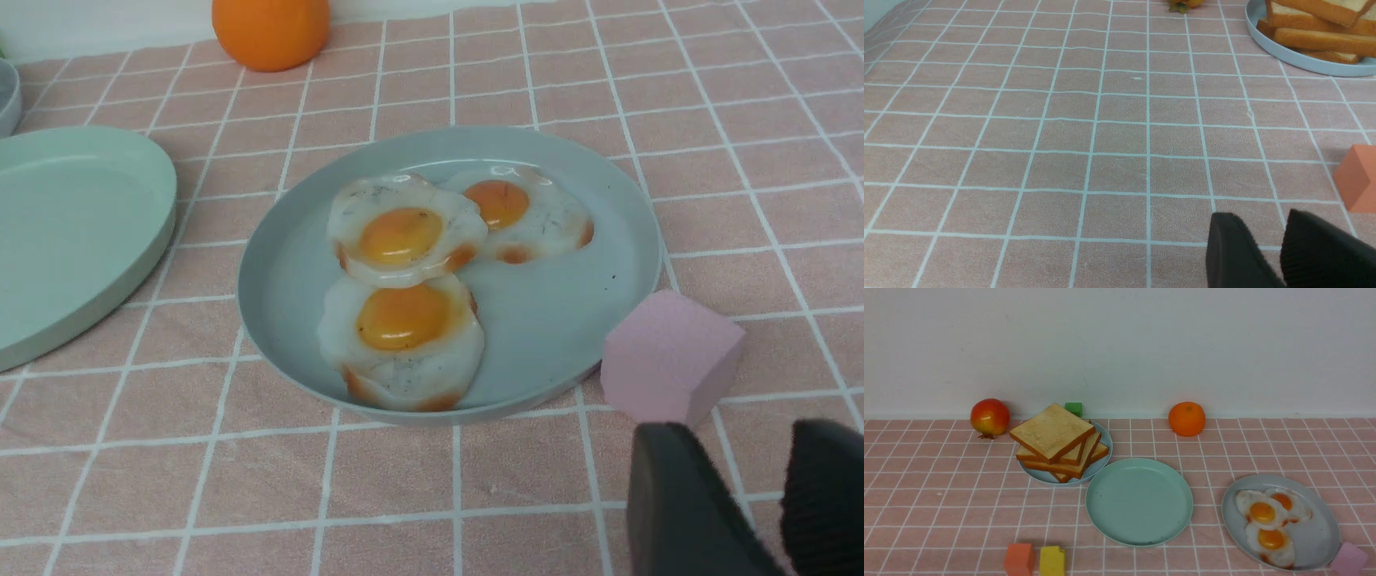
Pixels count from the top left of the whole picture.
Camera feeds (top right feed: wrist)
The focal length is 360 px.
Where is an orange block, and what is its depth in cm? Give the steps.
Pixel: (1358, 180)
Edges: (1353, 144), (1353, 211)
Apparent span = 211 - 144 = 67 px
Actual span ≈ 5.0 cm
Distance = focal length · actual span / apparent span = 360 · 5.0 / 67 = 26.9 cm
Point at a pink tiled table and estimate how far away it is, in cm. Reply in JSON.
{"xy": [1087, 132], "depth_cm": 32.1}
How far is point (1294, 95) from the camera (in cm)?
36.2
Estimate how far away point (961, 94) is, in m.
0.35
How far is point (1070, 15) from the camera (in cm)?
46.3
